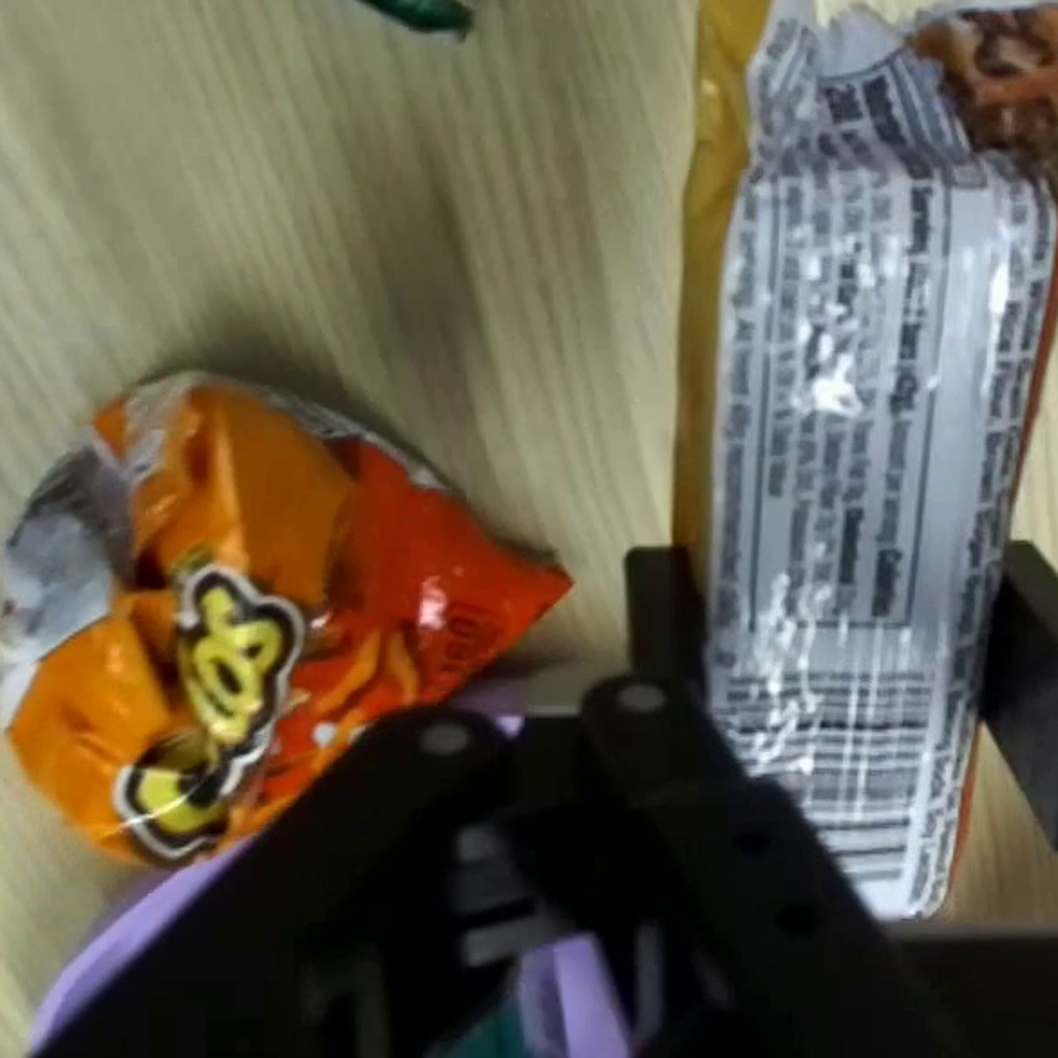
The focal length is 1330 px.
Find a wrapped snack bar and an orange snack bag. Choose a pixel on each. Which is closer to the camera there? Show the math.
Wrapped snack bar: at (872, 340), depth ≈ 13.8 cm
Orange snack bag: at (239, 632), depth ≈ 20.7 cm
Comparison: 13.8 < 20.7
Closer: wrapped snack bar
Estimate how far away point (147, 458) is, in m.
0.217
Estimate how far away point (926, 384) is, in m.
0.140
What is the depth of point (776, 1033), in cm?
7.6
